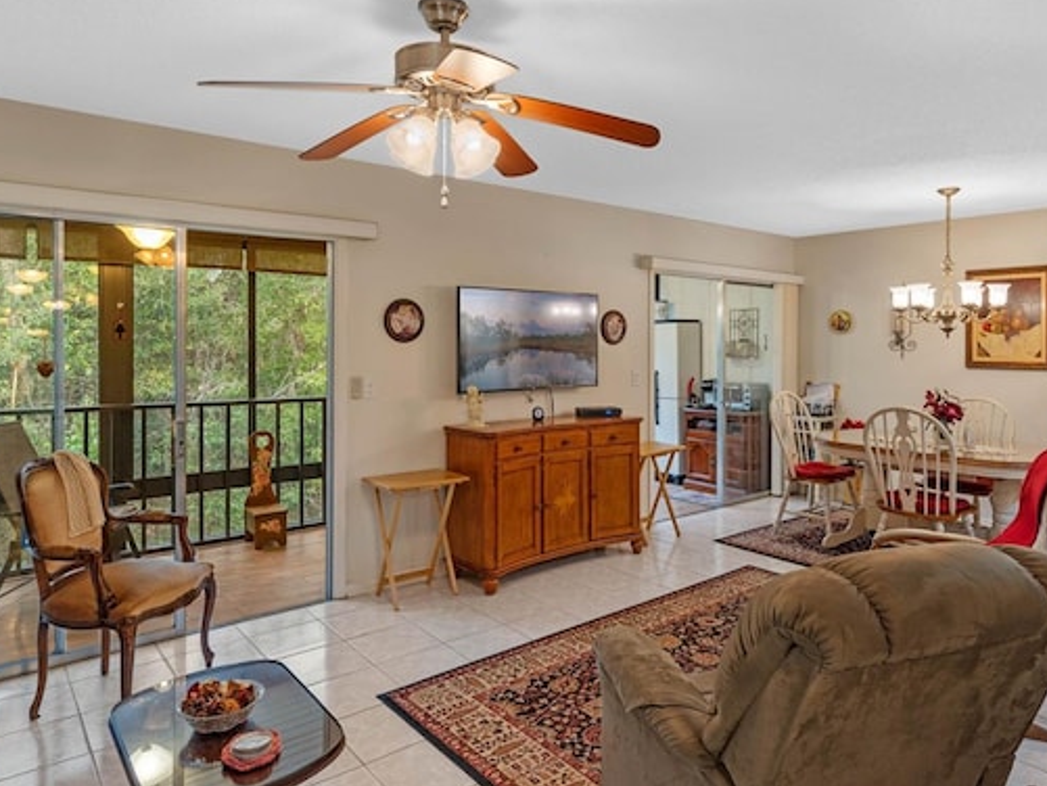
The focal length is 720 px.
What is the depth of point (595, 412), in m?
4.79
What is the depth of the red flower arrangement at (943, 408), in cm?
444.5
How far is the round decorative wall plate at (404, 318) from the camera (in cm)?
425.8
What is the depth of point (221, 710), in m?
1.93
